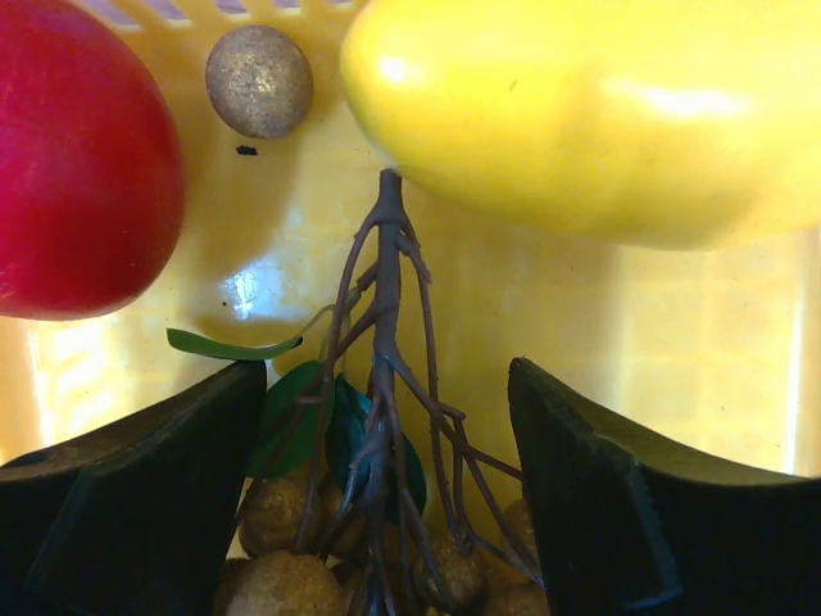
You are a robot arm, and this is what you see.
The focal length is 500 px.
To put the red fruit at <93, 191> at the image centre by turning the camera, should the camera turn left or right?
left

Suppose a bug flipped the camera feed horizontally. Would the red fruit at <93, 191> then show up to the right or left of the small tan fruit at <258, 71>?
right

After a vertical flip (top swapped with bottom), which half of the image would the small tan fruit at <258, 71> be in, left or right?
left

